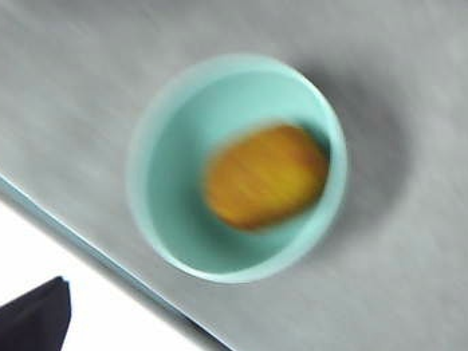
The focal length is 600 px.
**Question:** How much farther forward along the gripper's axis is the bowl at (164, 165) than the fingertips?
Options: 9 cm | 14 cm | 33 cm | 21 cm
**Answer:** 21 cm

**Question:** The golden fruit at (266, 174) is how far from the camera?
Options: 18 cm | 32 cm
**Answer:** 32 cm

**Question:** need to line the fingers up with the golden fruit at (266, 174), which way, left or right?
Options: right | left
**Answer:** left

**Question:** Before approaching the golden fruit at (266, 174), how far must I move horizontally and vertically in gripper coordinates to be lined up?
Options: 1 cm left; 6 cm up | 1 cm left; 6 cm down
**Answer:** 1 cm left; 6 cm down

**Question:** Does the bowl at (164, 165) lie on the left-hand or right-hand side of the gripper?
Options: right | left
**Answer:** left

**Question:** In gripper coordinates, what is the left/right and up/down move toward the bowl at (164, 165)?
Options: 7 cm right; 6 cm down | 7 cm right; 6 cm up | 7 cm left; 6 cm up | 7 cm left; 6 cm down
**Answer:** 7 cm left; 6 cm down

